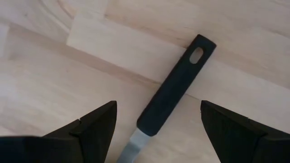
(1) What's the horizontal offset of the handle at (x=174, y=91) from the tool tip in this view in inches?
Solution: 0.8 inches right
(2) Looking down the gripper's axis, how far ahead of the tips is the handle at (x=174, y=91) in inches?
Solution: 1.7 inches
